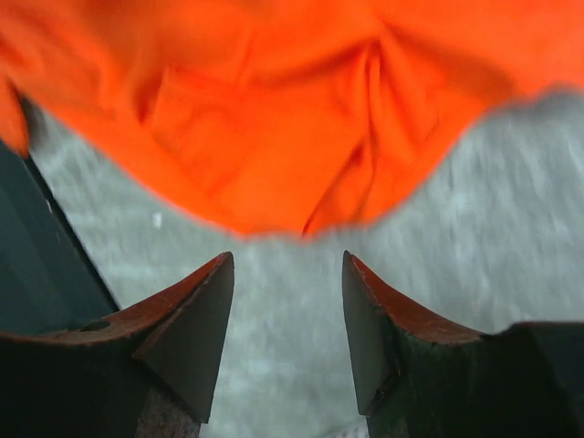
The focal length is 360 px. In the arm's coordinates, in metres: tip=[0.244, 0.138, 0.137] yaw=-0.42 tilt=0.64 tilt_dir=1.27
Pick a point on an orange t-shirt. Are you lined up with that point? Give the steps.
Orange t-shirt: at (297, 118)
Spot straight below the gripper: (305, 212)
Gap right in the image ≈ -0.009 m
Gap up in the image ≈ 0.061 m
Image right, in the arm's axes = (cos(yaw), sin(yaw)) = (cos(-0.42), sin(-0.42)) = (0.913, -0.408)
Image up, in the arm's axes = (-sin(yaw), cos(yaw)) = (0.408, 0.913)
Move = gap right × image right + gap up × image up = -0.009 × (0.913, -0.408) + 0.061 × (0.408, 0.913) = (0.017, 0.059) m
New position = tip + move = (0.244, 0.138) + (0.017, 0.059) = (0.261, 0.197) m
Length of the move = √(0.017² + 0.059²) = 0.061 m
Lined up (within 0.02 m)? 0.061 ≥ 0.02, so no
